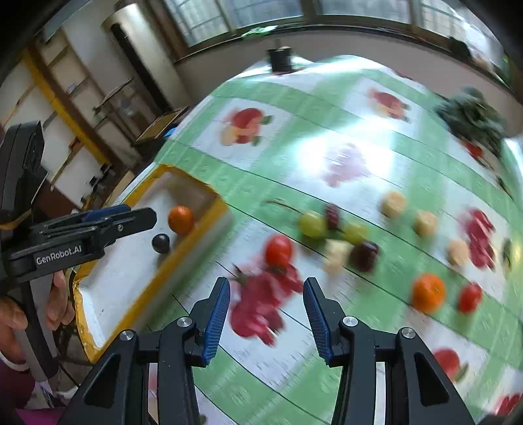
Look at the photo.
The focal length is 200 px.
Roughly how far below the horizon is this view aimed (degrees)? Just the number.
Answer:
52
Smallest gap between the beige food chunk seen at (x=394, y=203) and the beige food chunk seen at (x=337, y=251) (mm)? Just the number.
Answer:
64
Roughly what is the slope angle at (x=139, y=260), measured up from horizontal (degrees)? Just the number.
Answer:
1
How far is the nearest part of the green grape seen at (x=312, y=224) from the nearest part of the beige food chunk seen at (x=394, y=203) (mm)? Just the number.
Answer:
68
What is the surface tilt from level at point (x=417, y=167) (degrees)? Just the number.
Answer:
0
